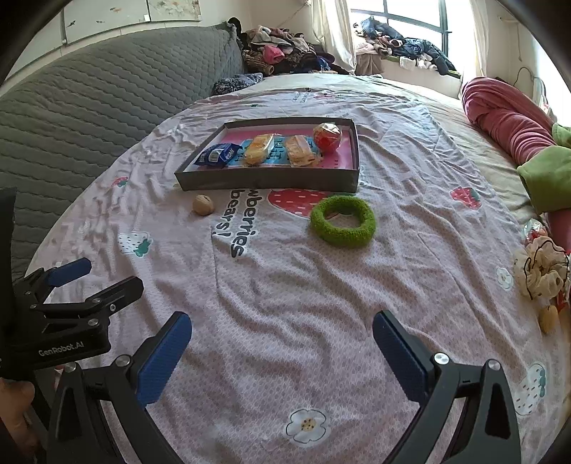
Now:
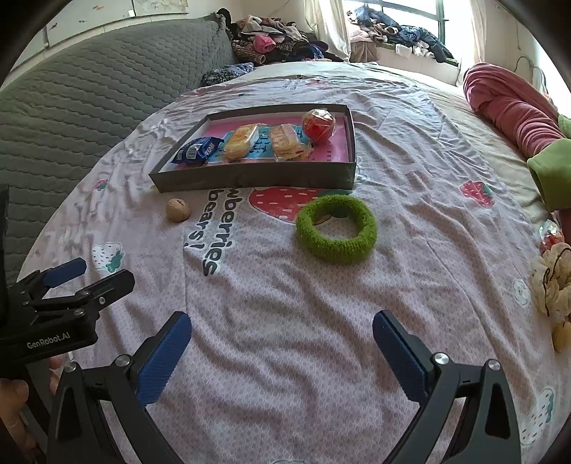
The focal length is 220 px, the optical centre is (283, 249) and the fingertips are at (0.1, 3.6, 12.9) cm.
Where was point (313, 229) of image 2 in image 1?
[325, 220]
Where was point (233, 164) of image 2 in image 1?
[252, 168]
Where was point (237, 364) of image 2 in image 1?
[262, 325]
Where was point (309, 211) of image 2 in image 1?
[321, 207]
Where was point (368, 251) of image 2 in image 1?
[369, 238]
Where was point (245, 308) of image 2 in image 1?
[269, 281]
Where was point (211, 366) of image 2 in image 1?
[239, 328]
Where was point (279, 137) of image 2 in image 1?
[294, 147]
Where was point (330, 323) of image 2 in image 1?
[339, 292]
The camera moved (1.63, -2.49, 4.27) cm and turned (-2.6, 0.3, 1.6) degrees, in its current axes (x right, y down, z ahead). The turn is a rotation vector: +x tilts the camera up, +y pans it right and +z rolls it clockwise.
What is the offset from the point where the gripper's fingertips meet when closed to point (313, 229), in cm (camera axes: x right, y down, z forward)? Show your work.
Match in image 1: (325, 220)
Lens distortion: small
Corrected for the turn = (325, 220) rotated by (2.6, -0.3, -1.6) degrees = (323, 209)
Disparity in y = 209 − 229 = -20 px
Pixels from centre = 209 − 249 = -40 px
Depth = (focal length × move down − pixels from centre × move ahead) ÷ disparity = (220 × (-2.49) − (-40) × 4.27) ÷ (-20) = (-547.8 − (-170.8)) ÷ (-20) = -377 ÷ (-20) = 18.9 cm
Right of the camera = (x − centre x) × depth ÷ focal length = (313 − 283) × 18.9 ÷ 220 = 2.6 cm
Down from the camera = (y − centre y) × depth ÷ focal length = (229 − 249) × 18.9 ÷ 220 = -1.7 cm
Offset = (right, down, depth) − fingertips = (2.6, -1.7, 18.9) − (0.1, 3.6, 12.9) = (2.5, -5.3, 6.0) cm
Between the fingers? no
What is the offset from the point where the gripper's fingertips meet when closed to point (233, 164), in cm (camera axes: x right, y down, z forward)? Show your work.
Match in image 1: (252, 168)
Lens distortion: too large to triangulate
Depth ≈ 25.5 cm
Right of the camera ≈ -6.2 cm
Down from the camera ≈ -10.6 cm
Offset = (right, down, depth) − fingertips = (-6.2, -10.6, 25.5) − (0.1, 3.6, 12.9) = (-6.3, -14.2, 12.6) cm
Between the fingers? no
